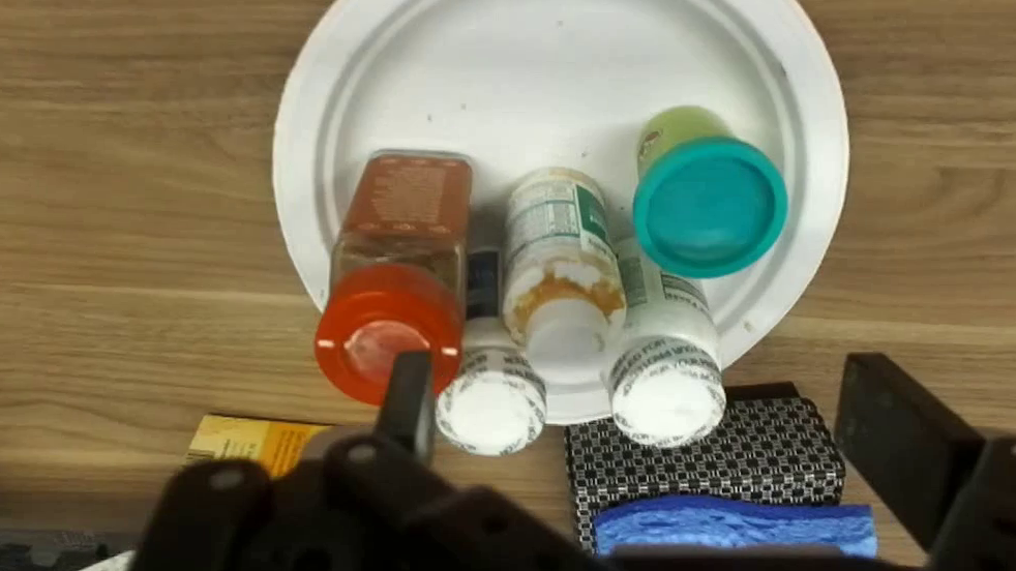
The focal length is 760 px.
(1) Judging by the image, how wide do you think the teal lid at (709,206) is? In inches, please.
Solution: Something like 1.9 inches.
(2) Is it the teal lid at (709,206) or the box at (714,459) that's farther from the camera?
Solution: The box is further away.
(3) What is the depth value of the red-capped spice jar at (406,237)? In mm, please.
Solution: About 248 millimeters.
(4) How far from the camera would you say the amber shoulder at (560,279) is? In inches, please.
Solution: 9.7 inches, roughly.
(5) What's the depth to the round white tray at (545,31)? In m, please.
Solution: Roughly 0.280 meters.
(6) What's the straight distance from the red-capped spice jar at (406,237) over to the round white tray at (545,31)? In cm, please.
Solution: I get 9.6 centimeters.
